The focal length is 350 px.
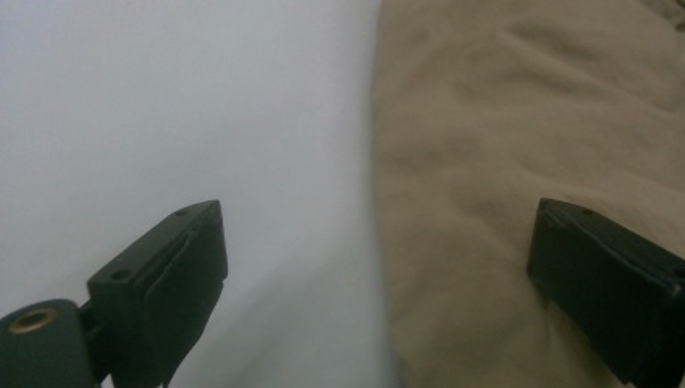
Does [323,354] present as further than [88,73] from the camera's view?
No

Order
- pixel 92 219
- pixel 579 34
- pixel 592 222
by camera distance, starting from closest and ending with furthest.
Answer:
1. pixel 592 222
2. pixel 92 219
3. pixel 579 34

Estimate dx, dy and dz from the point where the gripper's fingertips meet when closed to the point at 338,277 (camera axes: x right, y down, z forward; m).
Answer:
(-0.011, 0.025, 0.022)

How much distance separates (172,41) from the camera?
0.195 meters

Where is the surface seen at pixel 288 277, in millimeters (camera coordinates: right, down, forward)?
(-21, 31, 133)

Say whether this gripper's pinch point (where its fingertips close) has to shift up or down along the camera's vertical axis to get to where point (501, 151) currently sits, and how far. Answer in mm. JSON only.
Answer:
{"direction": "up", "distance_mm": 26}

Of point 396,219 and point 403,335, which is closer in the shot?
point 403,335

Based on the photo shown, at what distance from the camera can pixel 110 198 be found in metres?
0.138

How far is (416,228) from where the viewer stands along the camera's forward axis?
0.132 metres

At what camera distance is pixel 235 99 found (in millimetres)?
179

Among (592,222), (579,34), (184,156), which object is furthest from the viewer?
(579,34)

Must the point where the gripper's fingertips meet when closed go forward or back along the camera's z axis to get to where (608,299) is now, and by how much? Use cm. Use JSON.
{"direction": "back", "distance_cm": 4.3}

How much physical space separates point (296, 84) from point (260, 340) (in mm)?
132

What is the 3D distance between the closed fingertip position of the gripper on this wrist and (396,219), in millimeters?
28

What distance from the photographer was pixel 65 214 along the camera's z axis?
0.131 metres

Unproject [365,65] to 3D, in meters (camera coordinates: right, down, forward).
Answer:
(0.014, -0.078, 0.212)

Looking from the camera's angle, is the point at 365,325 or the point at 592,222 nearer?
the point at 592,222

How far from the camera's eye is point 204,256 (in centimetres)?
8.1

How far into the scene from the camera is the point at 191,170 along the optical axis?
0.496ft

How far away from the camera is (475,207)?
0.129 meters

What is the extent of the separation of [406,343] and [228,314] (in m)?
0.061

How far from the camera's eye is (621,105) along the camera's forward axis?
0.550 feet

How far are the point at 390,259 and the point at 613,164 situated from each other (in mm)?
107

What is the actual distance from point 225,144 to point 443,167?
98 millimetres

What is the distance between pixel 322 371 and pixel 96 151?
129 millimetres

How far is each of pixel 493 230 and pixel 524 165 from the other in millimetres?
41

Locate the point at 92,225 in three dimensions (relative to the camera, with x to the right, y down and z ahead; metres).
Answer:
(-0.094, 0.012, 0.131)
